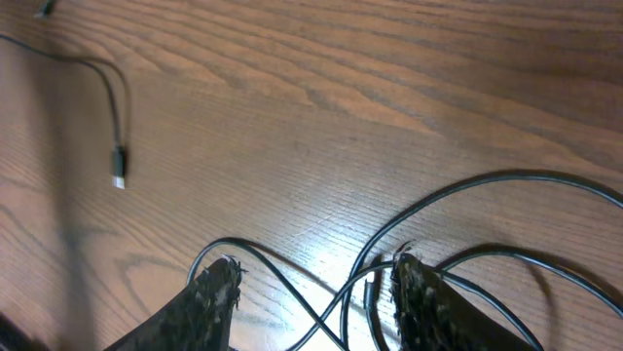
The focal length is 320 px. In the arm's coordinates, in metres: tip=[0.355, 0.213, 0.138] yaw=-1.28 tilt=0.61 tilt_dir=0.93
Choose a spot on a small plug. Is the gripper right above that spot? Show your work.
Small plug: pixel (120, 151)
Where the gripper would land: (386, 232)
Offset right in the image: about -0.283 m
Offset up in the image: about 0.070 m
Image right, in the arm's axes = (cos(yaw), sin(yaw)) = (cos(-1.28), sin(-1.28)) = (0.287, -0.958)
Image up, in the arm's axes = (-sin(yaw), cos(yaw)) = (0.958, 0.287)
Move = offset right * image right + offset up * image up = -0.283 * (0.287, -0.958) + 0.070 * (0.958, 0.287) = (-0.014, 0.291) m
New position = tip + move = (0.355, 0.213) + (-0.014, 0.291) = (0.341, 0.504) m
Distance to move = sqrt((-0.014)^2 + 0.291^2) = 0.291 m
Lined up (within 0.02 m)? 0.291 >= 0.02, so no
